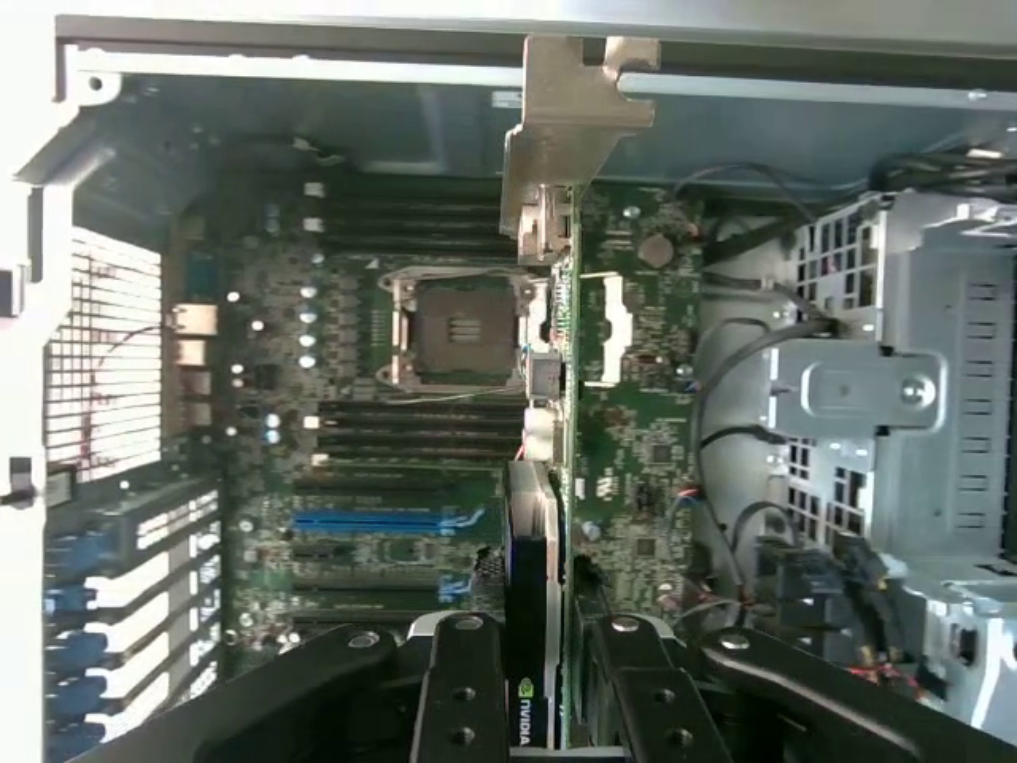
the CPU socket real width (millimeters)	79
the gpu camera depth (millimeters)	131
the drive cage at (892, 414) to the gpu at (534, 620) straight line (millimeters)	256
